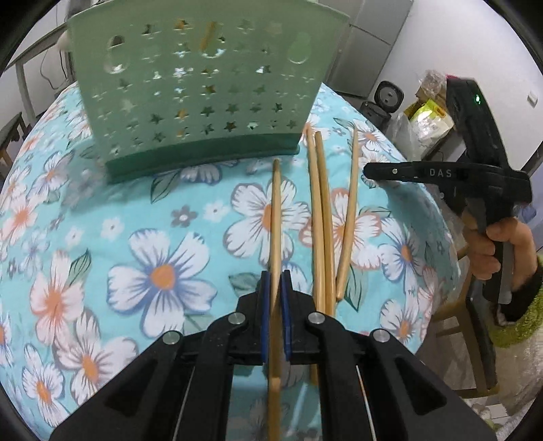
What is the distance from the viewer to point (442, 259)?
170 mm

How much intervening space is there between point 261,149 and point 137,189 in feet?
0.350

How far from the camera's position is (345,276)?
128 millimetres

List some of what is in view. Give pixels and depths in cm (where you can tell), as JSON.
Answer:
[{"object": "fridge", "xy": [370, 44]}, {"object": "single chopstick", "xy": [350, 217], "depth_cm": 15.3}, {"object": "green perforated utensil holder", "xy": [204, 88], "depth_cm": 10.5}]

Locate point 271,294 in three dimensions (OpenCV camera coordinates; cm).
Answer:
(0.0, 3.6, 11.1)

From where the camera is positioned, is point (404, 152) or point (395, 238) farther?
point (404, 152)

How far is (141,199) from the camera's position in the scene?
12.5 centimetres

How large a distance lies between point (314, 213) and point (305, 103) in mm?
89

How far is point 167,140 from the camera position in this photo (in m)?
0.128

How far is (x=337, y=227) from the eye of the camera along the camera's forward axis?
0.147m

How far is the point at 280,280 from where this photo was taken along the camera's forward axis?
0.367 ft

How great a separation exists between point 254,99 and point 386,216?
0.476ft

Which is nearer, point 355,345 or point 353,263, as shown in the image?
point 355,345

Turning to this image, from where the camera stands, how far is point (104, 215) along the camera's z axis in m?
0.111

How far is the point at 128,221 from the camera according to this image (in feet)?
0.375

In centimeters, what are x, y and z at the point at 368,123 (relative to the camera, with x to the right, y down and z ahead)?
(14.1, -15.4, 25.3)

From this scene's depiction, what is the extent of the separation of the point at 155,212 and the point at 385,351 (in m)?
0.144

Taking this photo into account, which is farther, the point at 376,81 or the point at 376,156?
the point at 376,81
